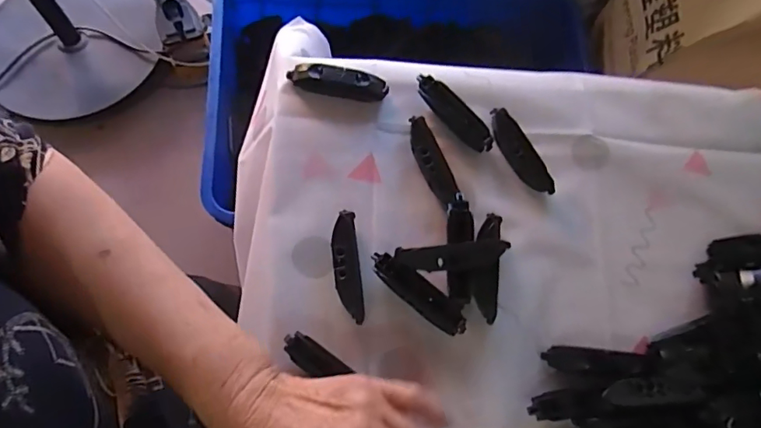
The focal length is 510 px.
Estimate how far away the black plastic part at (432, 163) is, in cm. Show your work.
Edge pixels: (410, 118), (452, 203)
True size ≈ 7.6 cm
Size in pixels = √((452 − 410)² + (203 − 118)²) = 95 px
Depth = focal length × true size ÷ size in pixels = 510 × 7.6 ÷ 95 = 40.8 cm
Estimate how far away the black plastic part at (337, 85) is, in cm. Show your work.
Edge pixels: (287, 73), (389, 90)
True size ≈ 8.6 cm
Size in pixels = √((389 − 287)² + (90 − 73)²) = 103 px
Depth = focal length × true size ÷ size in pixels = 510 × 8.6 ÷ 103 = 42.6 cm
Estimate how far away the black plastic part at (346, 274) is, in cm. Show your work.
Edge pixels: (344, 210), (356, 323)
True size ≈ 8.3 cm
Size in pixels = √((356 − 344)² + (323 − 210)²) = 114 px
Depth = focal length × true size ÷ size in pixels = 510 × 8.3 ÷ 114 = 37.1 cm
